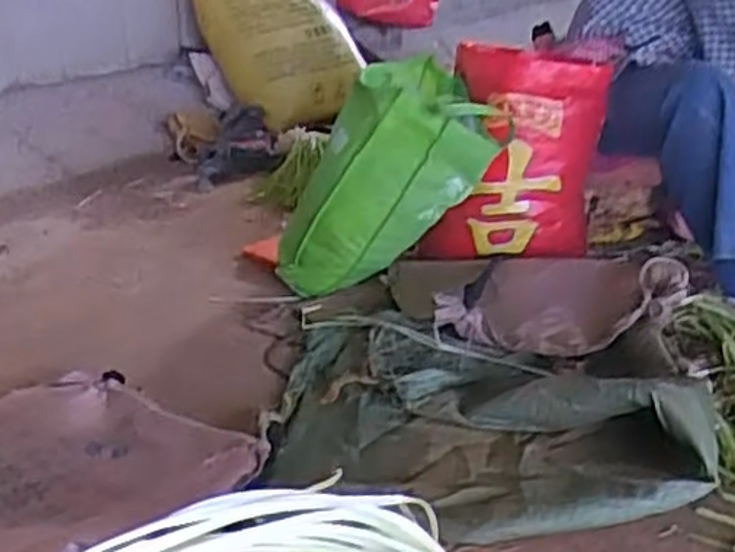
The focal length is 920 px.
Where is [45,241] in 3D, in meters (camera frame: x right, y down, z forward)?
(-0.596, -0.063, 1.694)

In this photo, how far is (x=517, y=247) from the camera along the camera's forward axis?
1.466 metres

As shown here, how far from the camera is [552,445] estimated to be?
3.468ft

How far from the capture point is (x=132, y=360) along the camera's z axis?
1.283 metres

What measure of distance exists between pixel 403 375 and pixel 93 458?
0.392m

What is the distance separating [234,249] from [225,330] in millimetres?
344

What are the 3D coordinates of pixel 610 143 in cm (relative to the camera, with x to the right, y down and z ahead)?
(41.1, -22.4, 156.1)

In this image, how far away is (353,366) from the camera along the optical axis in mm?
1207

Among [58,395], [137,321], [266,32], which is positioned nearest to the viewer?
[58,395]

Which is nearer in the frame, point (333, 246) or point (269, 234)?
point (333, 246)

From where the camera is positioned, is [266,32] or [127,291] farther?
[266,32]

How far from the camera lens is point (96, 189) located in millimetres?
1982

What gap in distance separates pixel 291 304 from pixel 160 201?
2.117ft

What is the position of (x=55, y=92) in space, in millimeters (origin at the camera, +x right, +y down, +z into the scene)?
(-792, -467, 2338)

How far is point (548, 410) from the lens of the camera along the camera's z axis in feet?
3.459

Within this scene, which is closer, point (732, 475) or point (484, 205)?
point (732, 475)

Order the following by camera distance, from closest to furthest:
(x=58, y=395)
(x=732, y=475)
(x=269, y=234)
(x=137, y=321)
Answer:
1. (x=732, y=475)
2. (x=58, y=395)
3. (x=137, y=321)
4. (x=269, y=234)

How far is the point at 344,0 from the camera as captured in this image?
285.7 centimetres

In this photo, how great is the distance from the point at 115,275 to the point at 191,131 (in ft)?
2.685

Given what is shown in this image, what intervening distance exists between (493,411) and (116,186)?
119.3 centimetres

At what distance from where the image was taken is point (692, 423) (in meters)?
0.986

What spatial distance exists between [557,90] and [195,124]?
1.197 meters

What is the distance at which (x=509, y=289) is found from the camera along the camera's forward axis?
1334mm
